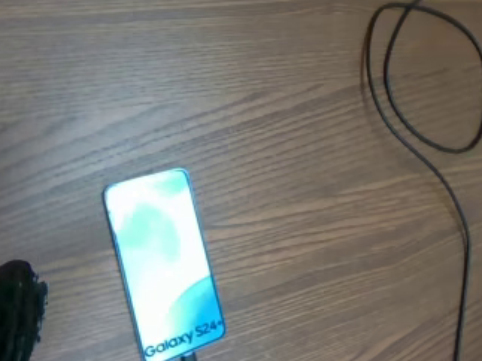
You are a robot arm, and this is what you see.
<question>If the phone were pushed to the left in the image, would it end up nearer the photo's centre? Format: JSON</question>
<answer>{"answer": "no"}</answer>
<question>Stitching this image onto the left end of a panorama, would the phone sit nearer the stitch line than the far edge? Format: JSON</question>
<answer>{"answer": "no"}</answer>
